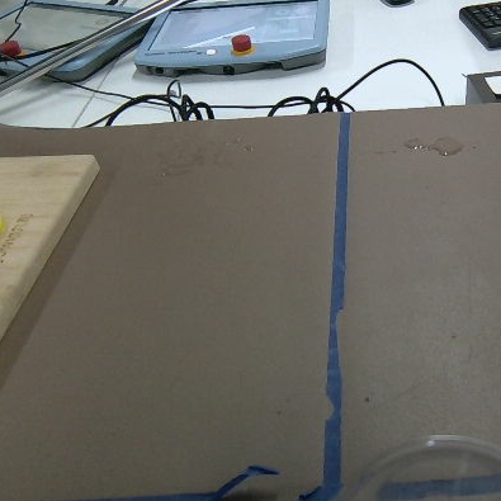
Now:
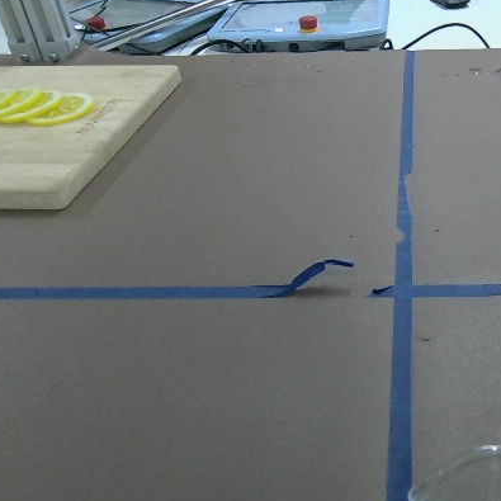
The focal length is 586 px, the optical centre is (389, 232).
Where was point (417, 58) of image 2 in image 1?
[353, 126]
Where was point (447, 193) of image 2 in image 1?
[379, 340]
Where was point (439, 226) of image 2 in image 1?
[370, 391]
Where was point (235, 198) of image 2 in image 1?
[158, 357]
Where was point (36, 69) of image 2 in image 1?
out of view
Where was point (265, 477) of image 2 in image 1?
out of view
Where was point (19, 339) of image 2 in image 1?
out of view
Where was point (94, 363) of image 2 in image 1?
out of view
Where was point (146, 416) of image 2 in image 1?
out of view
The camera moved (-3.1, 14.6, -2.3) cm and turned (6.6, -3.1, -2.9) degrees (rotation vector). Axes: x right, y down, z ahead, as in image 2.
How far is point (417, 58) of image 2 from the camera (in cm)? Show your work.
In image 1: (353, 126)
Lens distortion: small
With the camera's turn undone = (353, 126) rotated by (-6.6, 3.1, 2.9) degrees = (389, 194)
Shift in y = 194 − 58 = 136 px
Pixels from centre = 194 − 232 = -38 px
Depth = (focal length × move down − pixels from centre × move ahead) / shift = (586 × 14.6 − (-38) × (-2.3)) / 136 = (8555.6 − 87.4) / 136 = 8468.2 / 136 = 62.3 cm
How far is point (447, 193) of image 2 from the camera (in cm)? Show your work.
In image 1: (379, 340)
Lens distortion: small
With the camera's turn undone = (379, 340) rotated by (-6.6, 3.1, 2.9) degrees = (404, 412)
Shift in y = 412 − 193 = 219 px
Pixels from centre = 412 − 232 = 180 px
Depth = (focal length × move down − pixels from centre × move ahead) / shift = (586 × 14.6 − 180 × (-2.3)) / 219 = (8555.6 − (-414)) / 219 = 8969.6 / 219 = 41.0 cm
